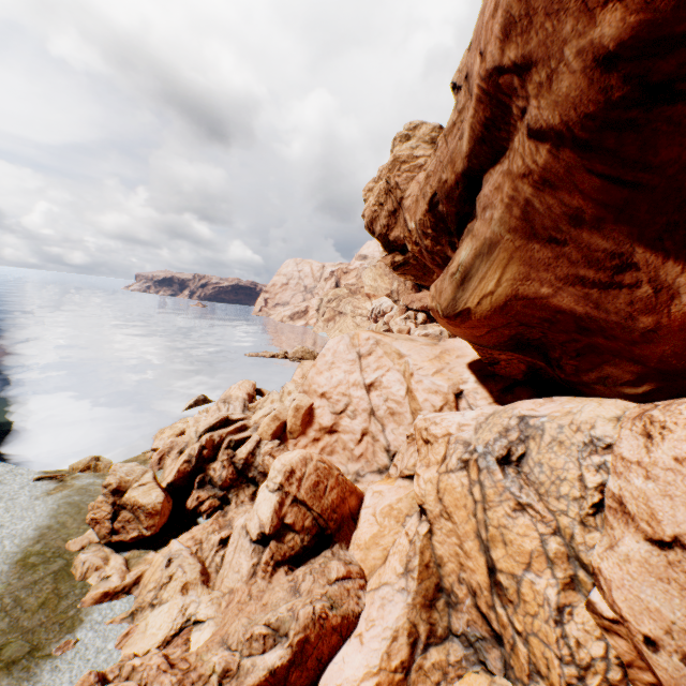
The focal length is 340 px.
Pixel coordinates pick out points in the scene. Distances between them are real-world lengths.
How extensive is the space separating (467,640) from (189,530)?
41.4 feet

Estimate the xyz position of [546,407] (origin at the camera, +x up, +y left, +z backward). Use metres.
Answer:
(-1.83, -5.74, -9.70)

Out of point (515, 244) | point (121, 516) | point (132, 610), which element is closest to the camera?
point (515, 244)

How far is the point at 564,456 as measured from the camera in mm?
8320

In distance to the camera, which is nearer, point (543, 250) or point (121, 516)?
point (543, 250)

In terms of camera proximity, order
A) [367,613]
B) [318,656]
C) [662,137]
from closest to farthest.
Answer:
[662,137] → [318,656] → [367,613]

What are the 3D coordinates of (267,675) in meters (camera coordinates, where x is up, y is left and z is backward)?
(-9.12, 2.07, -9.40)

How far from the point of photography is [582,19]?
5.80m

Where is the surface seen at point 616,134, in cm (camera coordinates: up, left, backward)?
(379, -497, -623)

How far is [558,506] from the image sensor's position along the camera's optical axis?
26.5 ft

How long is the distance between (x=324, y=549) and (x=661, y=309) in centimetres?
1257

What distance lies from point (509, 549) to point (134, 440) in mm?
26965

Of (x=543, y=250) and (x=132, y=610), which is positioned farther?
(x=132, y=610)

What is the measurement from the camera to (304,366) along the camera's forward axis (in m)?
23.5

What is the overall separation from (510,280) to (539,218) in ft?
5.53

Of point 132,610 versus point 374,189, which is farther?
point 374,189

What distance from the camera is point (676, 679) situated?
236 inches

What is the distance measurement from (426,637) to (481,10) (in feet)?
59.5

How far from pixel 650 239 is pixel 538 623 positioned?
8799 millimetres

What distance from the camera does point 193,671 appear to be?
9.41 m

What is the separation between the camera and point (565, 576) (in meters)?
7.79

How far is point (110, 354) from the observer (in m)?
51.4

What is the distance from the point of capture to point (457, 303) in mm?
11047
